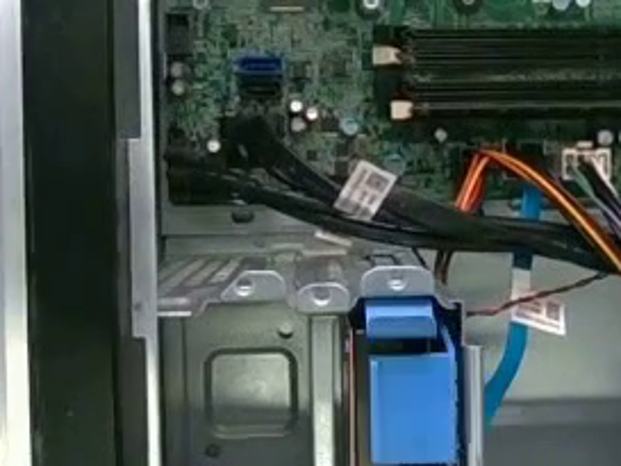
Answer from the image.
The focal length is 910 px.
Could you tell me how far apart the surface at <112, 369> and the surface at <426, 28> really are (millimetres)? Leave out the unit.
200

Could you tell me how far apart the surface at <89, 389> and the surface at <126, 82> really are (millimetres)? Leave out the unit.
67

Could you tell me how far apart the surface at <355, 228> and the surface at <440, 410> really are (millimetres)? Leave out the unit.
91

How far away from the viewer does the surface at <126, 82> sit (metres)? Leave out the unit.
0.201

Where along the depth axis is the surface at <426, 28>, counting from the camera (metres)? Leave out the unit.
0.343

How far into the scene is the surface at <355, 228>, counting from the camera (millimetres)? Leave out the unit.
295

